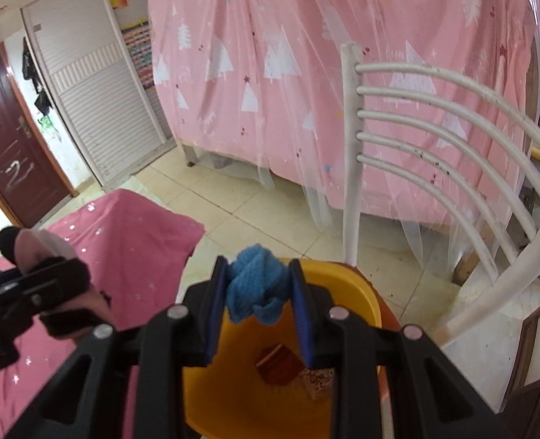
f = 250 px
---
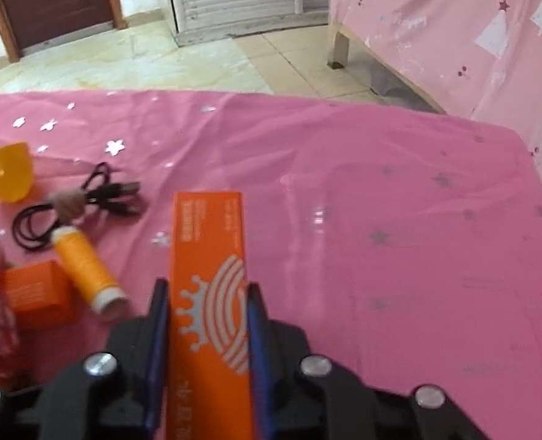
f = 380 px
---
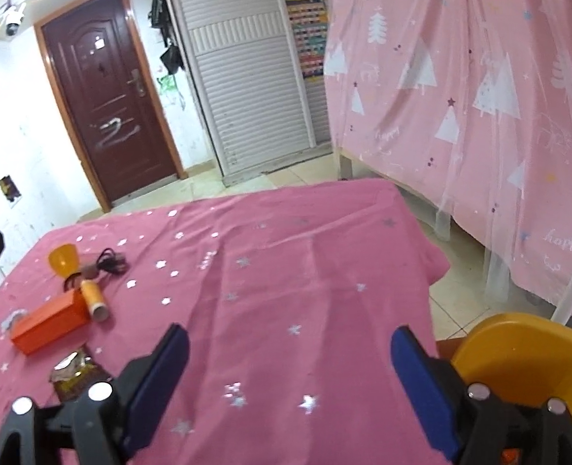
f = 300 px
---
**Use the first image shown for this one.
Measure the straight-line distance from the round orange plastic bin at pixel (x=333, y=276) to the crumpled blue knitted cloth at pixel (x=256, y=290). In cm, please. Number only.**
19.2

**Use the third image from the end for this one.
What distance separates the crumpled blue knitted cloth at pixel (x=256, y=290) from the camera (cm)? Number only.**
9.5

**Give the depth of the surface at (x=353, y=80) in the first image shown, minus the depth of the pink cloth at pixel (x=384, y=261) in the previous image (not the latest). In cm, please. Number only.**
11.3

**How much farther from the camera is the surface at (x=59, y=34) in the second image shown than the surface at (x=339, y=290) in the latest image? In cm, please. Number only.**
195.0

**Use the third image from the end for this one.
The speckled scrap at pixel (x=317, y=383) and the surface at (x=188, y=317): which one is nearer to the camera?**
surface at (x=188, y=317)

